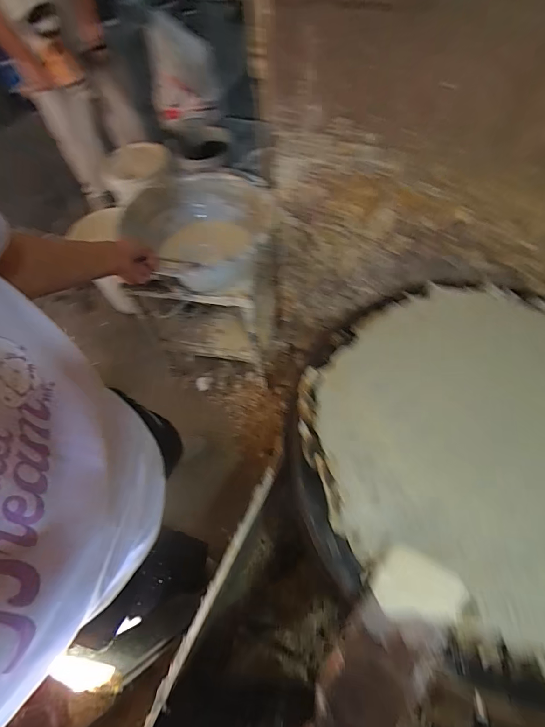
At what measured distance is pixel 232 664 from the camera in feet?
2.523

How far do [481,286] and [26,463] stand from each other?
0.688 meters

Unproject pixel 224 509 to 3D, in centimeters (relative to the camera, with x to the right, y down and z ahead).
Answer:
(-15.3, 47.1, 115.3)

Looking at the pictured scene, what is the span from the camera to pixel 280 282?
1.045m

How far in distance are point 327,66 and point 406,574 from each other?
0.708 metres

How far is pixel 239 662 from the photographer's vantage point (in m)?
0.772

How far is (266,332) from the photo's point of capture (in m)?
1.143

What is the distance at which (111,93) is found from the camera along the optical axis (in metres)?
1.048

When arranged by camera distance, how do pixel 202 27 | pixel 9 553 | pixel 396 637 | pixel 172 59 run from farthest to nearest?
pixel 202 27
pixel 172 59
pixel 396 637
pixel 9 553

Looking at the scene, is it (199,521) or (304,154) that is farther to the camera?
(199,521)

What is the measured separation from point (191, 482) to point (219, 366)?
41.3 centimetres

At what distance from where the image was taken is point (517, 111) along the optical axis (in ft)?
1.748

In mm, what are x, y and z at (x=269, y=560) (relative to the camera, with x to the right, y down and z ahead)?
(-10, 599, 1084)

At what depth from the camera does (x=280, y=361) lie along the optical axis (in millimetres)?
1326

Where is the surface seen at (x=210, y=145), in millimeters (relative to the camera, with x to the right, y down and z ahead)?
(-212, -746, 1216)

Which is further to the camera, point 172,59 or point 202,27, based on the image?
point 202,27

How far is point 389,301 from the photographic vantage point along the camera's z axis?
63.9 centimetres

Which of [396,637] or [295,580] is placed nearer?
[396,637]

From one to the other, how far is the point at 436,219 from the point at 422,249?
86 mm

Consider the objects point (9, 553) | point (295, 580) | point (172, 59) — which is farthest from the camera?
point (172, 59)

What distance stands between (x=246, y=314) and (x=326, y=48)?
1.841 feet

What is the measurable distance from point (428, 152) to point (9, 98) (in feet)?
4.422

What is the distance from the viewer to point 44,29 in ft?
2.677
